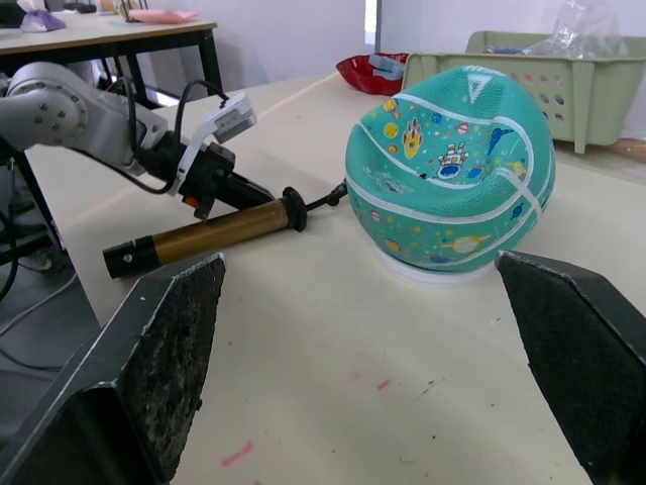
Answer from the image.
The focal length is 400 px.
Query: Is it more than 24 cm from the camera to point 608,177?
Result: yep
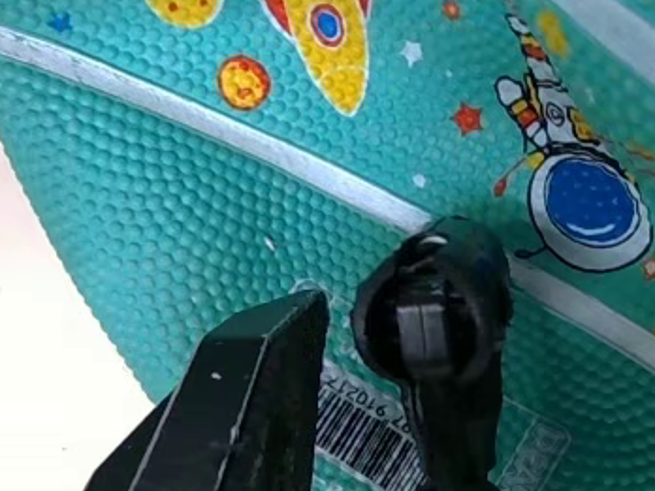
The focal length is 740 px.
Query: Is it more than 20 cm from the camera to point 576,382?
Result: nope
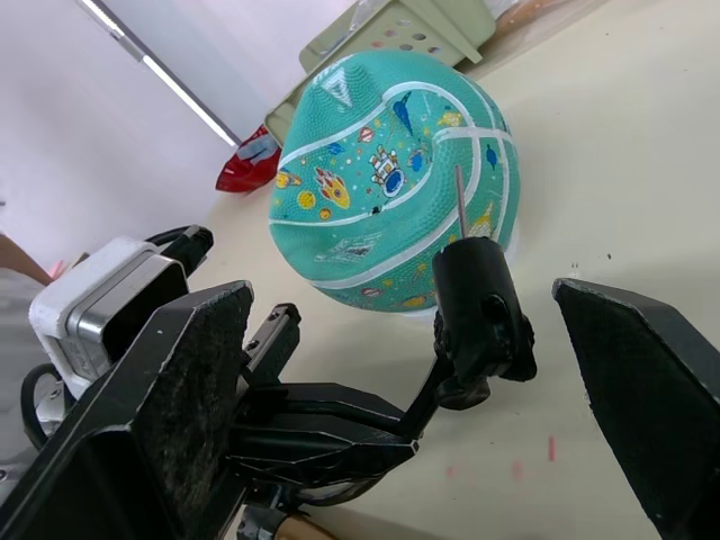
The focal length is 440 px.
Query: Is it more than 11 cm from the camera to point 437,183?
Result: yep
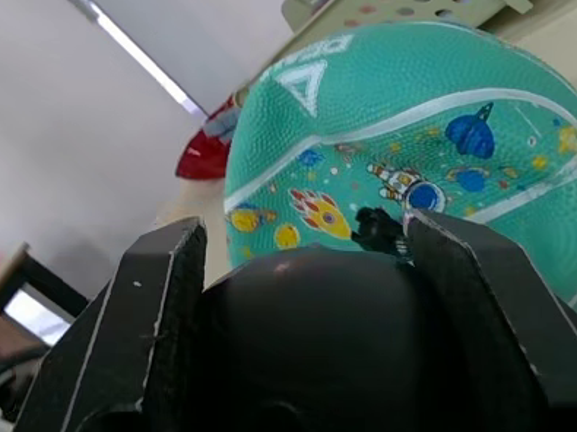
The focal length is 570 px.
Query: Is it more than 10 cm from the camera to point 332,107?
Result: yep
